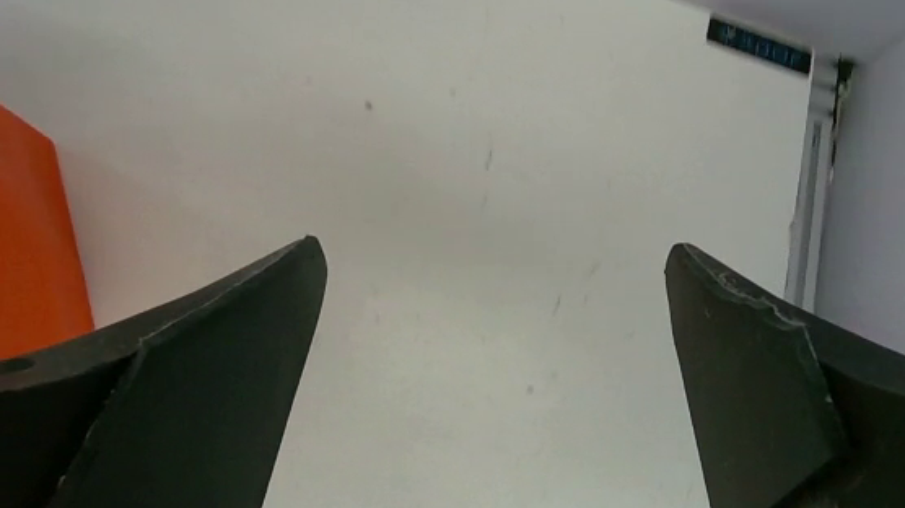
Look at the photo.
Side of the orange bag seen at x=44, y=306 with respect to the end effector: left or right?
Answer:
Left.
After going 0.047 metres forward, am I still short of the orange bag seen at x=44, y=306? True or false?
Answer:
True.
